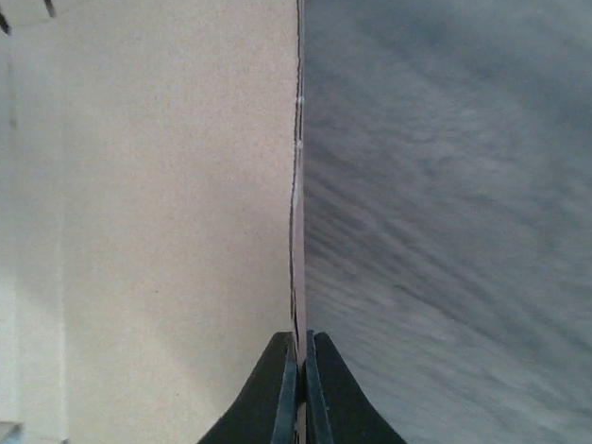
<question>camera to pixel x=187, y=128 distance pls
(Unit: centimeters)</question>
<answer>22.2</answer>
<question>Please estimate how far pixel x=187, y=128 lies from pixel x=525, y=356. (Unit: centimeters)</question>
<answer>25.4</answer>
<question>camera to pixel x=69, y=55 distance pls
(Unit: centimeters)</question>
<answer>22.4</answer>
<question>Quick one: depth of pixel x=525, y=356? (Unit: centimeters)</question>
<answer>23.1</answer>
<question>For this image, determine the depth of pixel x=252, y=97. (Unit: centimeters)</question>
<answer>22.5</answer>
